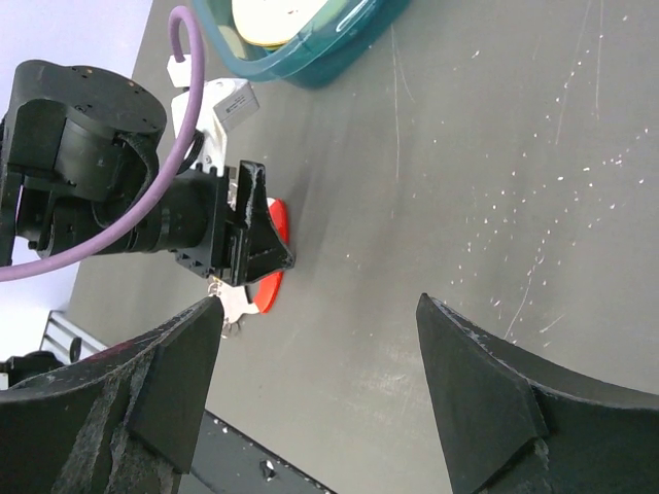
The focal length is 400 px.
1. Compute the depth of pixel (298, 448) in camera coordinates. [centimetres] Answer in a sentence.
The estimated depth of pixel (298, 448) from the camera is 35 cm.
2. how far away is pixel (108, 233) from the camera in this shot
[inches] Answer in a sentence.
Relative to the camera, pixel (108, 233) sits at a depth of 9 in.
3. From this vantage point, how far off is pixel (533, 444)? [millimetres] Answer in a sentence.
The distance from the camera to pixel (533, 444) is 68 mm.
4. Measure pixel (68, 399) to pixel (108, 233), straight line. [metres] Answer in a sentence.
The segment joining pixel (68, 399) and pixel (108, 233) has a length of 0.18 m.
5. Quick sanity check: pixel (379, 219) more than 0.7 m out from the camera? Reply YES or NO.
NO.
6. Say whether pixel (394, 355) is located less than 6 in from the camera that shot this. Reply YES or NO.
NO.
